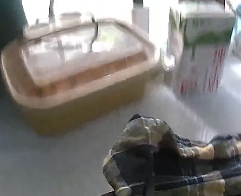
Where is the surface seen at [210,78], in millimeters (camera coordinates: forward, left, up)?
(252, -108, 25)

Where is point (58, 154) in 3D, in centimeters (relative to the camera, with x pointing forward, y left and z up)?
(20.7, 6.1, -5.4)

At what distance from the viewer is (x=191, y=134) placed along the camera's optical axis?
22.4 cm

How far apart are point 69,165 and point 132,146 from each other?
0.358 ft

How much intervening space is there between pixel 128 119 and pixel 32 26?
17.6 cm

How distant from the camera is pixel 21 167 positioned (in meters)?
0.195

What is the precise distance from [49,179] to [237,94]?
250 mm

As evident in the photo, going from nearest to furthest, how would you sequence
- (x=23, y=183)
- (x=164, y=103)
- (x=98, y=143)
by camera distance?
(x=23, y=183), (x=98, y=143), (x=164, y=103)

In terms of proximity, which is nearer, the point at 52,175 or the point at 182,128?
the point at 52,175

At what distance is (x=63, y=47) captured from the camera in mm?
234

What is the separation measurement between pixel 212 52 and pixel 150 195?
18.7 cm

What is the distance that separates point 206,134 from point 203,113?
1.23 inches

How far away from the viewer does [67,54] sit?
0.227 meters

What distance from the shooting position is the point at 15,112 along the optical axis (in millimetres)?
251

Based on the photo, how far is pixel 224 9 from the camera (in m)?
0.210

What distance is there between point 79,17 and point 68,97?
13.9 cm

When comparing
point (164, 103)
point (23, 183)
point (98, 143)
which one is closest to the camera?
point (23, 183)

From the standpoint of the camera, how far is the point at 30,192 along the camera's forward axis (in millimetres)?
175

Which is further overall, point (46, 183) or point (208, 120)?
point (208, 120)

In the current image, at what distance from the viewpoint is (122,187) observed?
9.5cm

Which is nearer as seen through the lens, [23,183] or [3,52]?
[23,183]

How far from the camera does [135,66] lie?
22.2 cm

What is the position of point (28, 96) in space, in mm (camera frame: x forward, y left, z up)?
(186, 82, 2)
